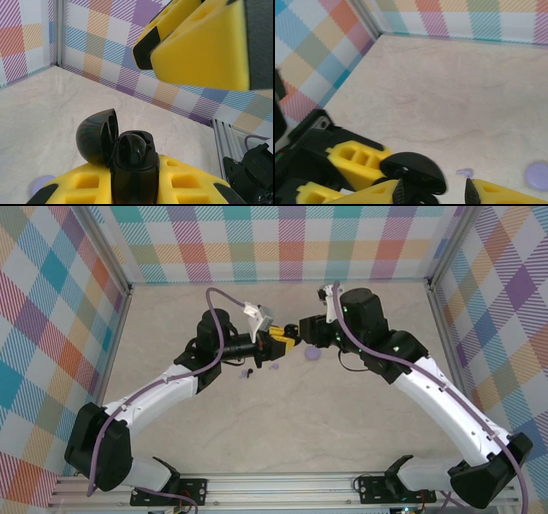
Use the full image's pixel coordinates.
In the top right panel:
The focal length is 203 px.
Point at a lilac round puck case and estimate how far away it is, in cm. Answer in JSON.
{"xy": [539, 174], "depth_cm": 35.2}
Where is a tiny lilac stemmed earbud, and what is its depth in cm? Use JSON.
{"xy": [465, 172], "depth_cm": 41.2}
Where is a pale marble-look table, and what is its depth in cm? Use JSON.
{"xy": [485, 92], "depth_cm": 50.4}
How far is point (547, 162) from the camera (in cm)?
37.6
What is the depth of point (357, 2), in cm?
73.3
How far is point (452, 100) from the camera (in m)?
0.523
